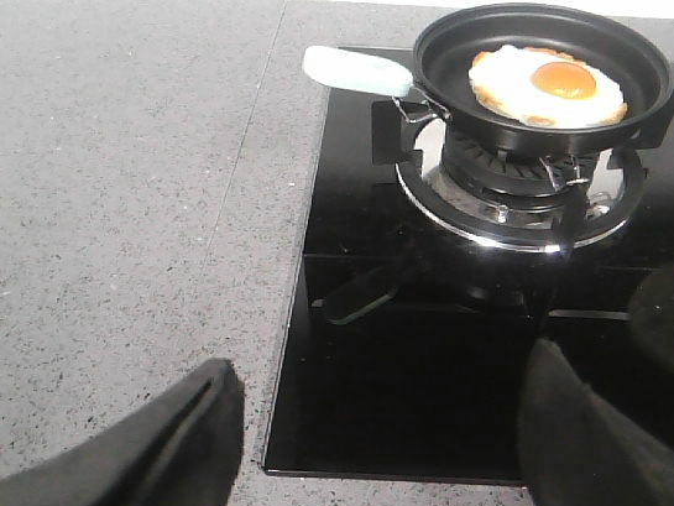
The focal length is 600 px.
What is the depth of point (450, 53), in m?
0.43
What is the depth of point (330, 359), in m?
0.34
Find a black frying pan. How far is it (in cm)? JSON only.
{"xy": [497, 125], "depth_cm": 34.1}
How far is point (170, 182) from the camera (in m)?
0.44
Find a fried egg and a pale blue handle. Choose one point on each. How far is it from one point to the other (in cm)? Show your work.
Fried egg: at (548, 85), depth ≈ 39.5 cm
Pale blue handle: at (358, 69), depth ≈ 33.1 cm
Offset in the image plane ≈ 12.0 cm
Depth offset = 39.5 − 33.1 = 6.4 cm
Total distance = √(offset in the image plane² + depth offset²) = √(12.0² + 6.4²) = 13.6 cm
